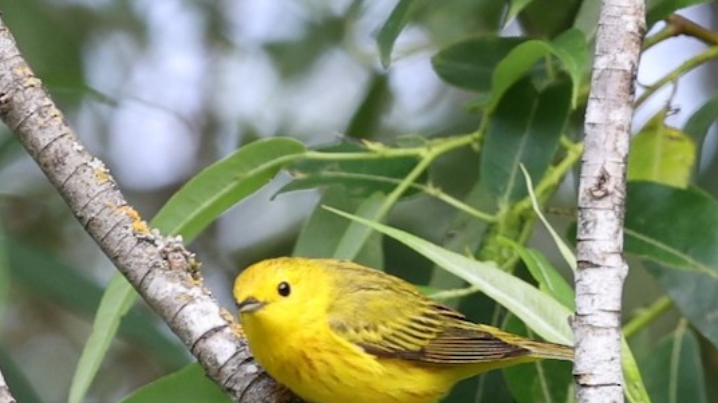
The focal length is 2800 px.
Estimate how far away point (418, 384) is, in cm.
102.2
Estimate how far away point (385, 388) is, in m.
1.02
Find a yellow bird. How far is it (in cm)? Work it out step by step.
Pixel: (367, 343)
Edges: (239, 308), (569, 359)
Size in the image = sqrt((569 - 239)**2 + (359 - 308)**2) = 334 px
True size ~ 12.0 cm
Distance from the camera = focal length * true size / size in the image = 2800 * 12.0 / 334 = 100.6 cm
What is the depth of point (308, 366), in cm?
101.0
